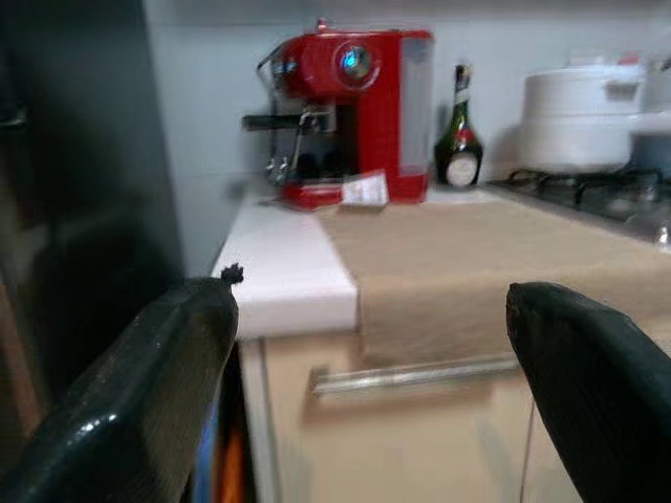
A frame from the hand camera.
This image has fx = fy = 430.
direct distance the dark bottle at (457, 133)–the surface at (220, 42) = 19.7 in
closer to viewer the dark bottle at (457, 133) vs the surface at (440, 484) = The surface at (440, 484)
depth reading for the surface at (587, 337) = 2.8 in
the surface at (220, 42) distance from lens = 32.7 in
